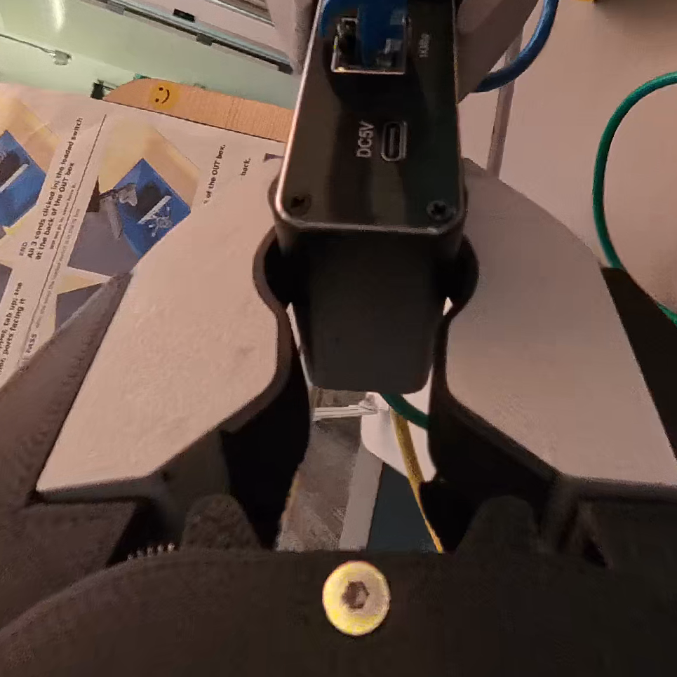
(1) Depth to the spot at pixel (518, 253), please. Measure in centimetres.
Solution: 9.4 centimetres.
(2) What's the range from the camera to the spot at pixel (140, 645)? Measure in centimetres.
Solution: 5.6 centimetres.
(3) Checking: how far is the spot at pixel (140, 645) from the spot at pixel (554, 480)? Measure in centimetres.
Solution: 4.3 centimetres.
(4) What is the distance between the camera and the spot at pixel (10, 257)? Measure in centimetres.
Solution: 45.8 centimetres.
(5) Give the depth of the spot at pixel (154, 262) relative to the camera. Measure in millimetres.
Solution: 96 millimetres.
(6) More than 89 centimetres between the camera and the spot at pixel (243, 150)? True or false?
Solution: False.
